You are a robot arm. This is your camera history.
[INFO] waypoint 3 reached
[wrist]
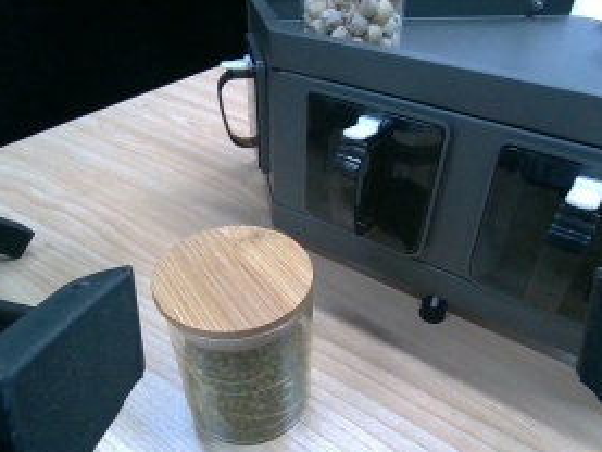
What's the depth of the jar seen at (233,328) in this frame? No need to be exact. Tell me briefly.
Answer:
Close to 17 cm.
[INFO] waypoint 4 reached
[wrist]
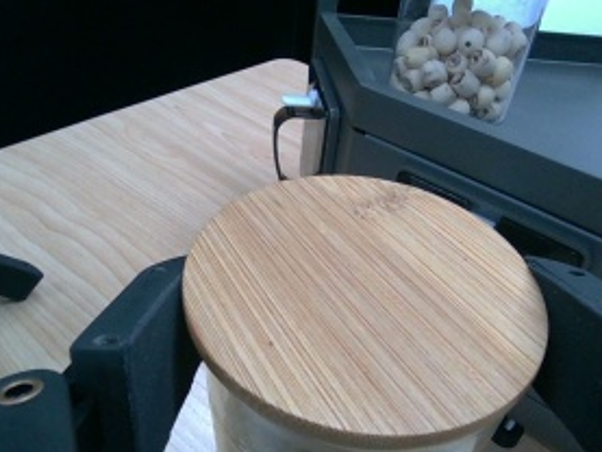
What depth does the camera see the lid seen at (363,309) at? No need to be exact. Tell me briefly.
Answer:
That's 8 cm.
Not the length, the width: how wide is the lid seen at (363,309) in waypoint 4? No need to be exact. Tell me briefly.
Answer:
I'd say 6 cm.
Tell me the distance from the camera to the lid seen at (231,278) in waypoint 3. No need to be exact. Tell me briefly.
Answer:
19 cm from the camera.
